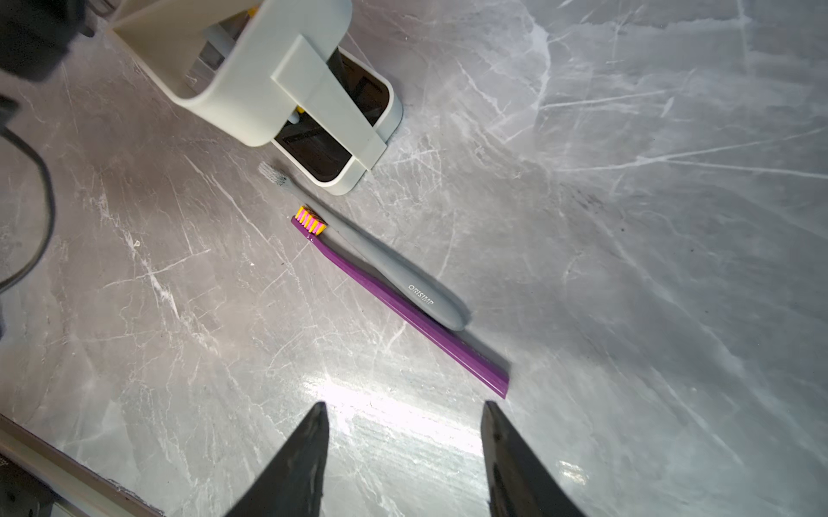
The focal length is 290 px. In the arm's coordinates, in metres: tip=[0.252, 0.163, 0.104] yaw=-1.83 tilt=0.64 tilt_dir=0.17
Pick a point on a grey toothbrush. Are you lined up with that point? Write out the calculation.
Grey toothbrush: pixel (409, 282)
Where the gripper would land if lowered vertically: (447, 358)
Offset right in the image ~ -0.025 m
Offset up in the image ~ 0.043 m
Image right, in the arm's axes = (cos(yaw), sin(yaw)) = (cos(-1.83), sin(-1.83)) = (-0.256, -0.967)
Image up, in the arm's axes = (-sin(yaw), cos(yaw)) = (0.967, -0.256)
Move = offset right * image right + offset up * image up = -0.025 * (-0.256, -0.967) + 0.043 * (0.967, -0.256) = (0.048, 0.013) m
Goal = tip + move = (0.252, 0.163) + (0.048, 0.013) = (0.300, 0.176) m
Length of the move = sqrt(0.048**2 + 0.013**2) = 0.050 m
Lined up (within 0.02 m)? 0.050 >= 0.02, so no
